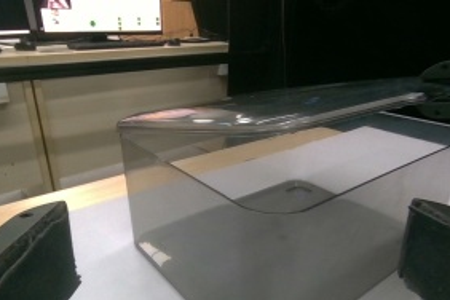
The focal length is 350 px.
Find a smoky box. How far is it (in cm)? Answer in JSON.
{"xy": [276, 270], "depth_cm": 16.7}
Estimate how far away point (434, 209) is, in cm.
8.4
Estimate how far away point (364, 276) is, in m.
0.229
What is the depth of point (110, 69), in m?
1.057
